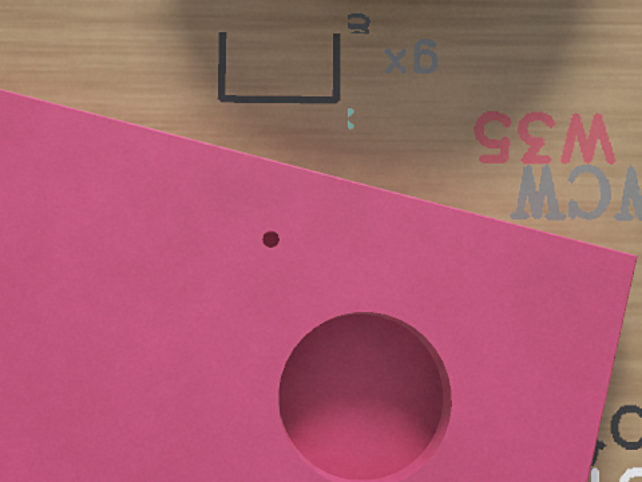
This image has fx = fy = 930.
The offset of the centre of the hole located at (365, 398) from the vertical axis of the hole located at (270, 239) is 5 cm.
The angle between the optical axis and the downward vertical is 7 deg.
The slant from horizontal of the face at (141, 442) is 0 deg.
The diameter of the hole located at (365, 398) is 5 cm.
